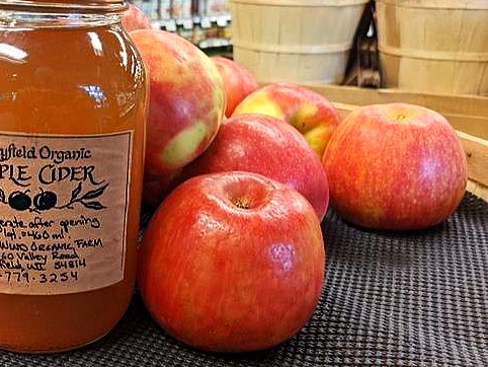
width of the red apple at pixel (233, 262) in millimetres? A rough figure will do. Digits only. Answer: 83
